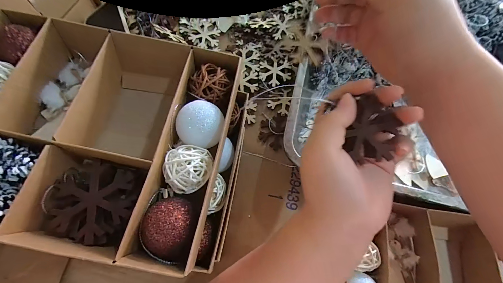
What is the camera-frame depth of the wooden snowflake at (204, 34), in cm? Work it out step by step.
Edge pixels: (188, 34), (219, 34)
Physical span across the line of sight ≈ 5.5 cm
Apparent span = 219 − 188 = 31 px
Focal length ≈ 230 px
Depth = focal length × physical span / apparent span = 230 × 5.5 / 31 = 40.8 cm
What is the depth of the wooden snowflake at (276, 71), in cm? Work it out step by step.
Edge pixels: (258, 73), (290, 73)
Physical span across the line of sight ≈ 5.2 cm
Apparent span = 290 − 258 = 32 px
Depth = focal length × physical span / apparent span = 230 × 5.2 / 32 = 37.4 cm
